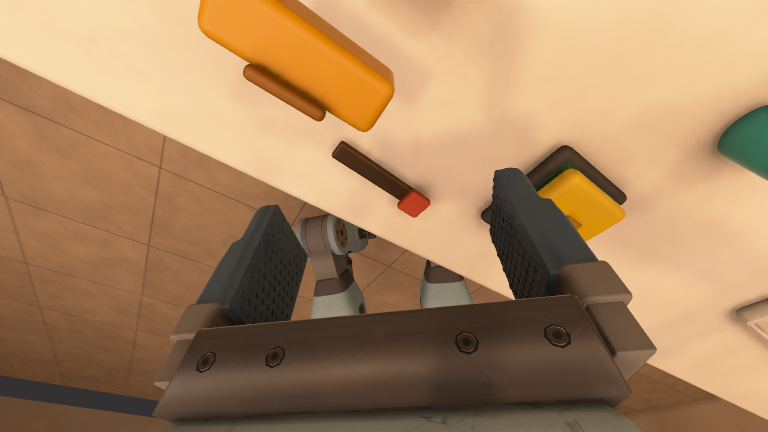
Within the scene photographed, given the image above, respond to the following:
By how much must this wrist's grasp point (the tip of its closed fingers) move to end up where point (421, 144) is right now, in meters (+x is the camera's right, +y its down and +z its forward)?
(0.034, -0.070, 0.133)

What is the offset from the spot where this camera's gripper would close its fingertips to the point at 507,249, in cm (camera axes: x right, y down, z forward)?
(4.6, 1.2, -2.3)

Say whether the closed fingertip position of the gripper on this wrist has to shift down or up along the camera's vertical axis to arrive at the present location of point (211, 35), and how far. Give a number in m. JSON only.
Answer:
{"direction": "up", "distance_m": 0.081}

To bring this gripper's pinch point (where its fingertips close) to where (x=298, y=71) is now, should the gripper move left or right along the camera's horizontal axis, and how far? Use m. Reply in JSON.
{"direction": "left", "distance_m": 0.042}

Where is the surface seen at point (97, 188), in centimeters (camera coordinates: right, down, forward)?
(-131.9, -12.7, 127.2)

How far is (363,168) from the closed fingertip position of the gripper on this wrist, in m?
0.151

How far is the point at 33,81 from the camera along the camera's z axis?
0.967m

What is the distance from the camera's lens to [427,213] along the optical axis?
0.321m

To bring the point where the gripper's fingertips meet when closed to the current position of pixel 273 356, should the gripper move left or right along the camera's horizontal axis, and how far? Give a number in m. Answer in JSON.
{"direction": "left", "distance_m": 0.027}

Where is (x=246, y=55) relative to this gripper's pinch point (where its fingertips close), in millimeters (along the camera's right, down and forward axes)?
(-65, -75, -6)

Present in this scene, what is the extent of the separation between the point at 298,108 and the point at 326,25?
0.141 feet

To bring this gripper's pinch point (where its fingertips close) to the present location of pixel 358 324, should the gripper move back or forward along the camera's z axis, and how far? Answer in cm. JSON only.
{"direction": "back", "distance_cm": 6.6}

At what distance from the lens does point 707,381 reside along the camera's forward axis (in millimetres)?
665

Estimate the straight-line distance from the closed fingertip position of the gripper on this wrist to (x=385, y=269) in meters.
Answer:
1.547

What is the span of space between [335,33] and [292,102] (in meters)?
0.040

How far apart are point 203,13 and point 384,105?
3.35 inches

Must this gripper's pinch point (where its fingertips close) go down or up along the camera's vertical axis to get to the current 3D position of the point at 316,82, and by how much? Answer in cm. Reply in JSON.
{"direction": "up", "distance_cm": 6.6}

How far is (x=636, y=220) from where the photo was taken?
12.80 inches

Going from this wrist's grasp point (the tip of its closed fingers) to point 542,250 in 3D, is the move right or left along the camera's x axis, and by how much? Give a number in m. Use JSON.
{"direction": "right", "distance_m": 0.044}

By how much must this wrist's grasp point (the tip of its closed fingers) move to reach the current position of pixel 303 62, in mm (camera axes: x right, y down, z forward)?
(-39, -72, -4)
